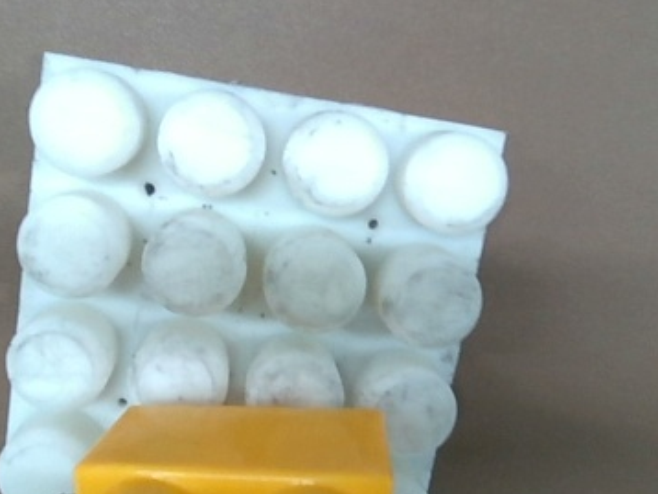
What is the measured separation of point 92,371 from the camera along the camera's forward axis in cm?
18.3

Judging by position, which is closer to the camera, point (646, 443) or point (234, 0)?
point (234, 0)

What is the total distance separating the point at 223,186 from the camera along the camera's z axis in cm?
17.9

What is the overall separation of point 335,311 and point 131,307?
56 millimetres

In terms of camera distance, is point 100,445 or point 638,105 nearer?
point 100,445

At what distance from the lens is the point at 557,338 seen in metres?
0.221

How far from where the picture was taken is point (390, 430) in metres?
0.198

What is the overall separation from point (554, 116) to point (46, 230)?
143 millimetres

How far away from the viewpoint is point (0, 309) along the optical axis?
0.651 ft

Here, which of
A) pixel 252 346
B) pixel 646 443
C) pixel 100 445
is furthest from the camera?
pixel 646 443

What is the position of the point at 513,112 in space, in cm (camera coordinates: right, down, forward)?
(5.2, -3.8, 20.7)

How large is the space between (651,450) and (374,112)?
0.140 m

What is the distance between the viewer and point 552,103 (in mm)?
208

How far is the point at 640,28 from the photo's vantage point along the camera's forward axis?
0.679 ft

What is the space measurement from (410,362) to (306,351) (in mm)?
30

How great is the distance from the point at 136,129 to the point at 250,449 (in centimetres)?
8.4

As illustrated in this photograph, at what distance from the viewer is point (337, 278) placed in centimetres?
18.9

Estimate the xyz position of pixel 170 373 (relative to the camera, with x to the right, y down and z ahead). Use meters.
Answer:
(-0.043, 0.034, 0.189)

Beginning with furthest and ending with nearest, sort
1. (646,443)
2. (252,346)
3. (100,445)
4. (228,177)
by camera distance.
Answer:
(646,443), (252,346), (228,177), (100,445)

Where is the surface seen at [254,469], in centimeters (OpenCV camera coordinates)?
(-1.4, 4.3, 13.5)

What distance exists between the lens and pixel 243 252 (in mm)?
187

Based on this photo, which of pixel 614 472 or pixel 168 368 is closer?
pixel 168 368

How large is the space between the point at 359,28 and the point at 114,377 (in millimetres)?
118
